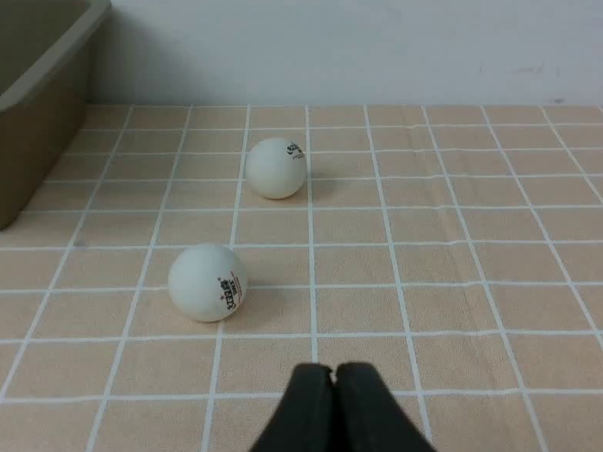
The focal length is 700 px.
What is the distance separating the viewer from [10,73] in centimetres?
54.9

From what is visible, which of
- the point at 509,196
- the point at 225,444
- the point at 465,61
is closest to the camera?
the point at 225,444

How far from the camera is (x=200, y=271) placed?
1.127 feet

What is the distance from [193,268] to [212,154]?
0.184m

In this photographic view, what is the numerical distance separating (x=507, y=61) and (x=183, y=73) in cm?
26.4

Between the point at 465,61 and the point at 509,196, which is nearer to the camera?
the point at 509,196

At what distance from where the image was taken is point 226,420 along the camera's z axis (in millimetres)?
307

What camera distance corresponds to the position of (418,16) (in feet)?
1.788

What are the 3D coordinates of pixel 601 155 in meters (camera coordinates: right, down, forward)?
(0.220, -0.052, 0.517)

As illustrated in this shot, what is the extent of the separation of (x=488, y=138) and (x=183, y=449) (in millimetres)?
347

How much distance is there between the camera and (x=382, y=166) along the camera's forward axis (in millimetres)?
497

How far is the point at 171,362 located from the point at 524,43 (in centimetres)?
39.0

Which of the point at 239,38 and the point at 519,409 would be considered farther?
the point at 239,38

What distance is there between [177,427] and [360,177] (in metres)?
0.236

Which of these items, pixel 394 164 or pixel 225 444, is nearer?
pixel 225 444

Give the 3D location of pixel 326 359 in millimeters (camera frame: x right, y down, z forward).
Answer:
(12, 64, 337)

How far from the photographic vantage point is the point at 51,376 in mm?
329

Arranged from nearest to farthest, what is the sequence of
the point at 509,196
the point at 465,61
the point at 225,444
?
the point at 225,444, the point at 509,196, the point at 465,61

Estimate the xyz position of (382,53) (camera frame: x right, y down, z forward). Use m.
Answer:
(0.065, -0.139, 0.565)

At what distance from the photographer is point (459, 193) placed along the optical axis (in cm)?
46.8

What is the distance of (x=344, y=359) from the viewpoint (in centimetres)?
33.6

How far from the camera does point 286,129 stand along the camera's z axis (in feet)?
1.794

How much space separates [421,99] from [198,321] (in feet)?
1.048
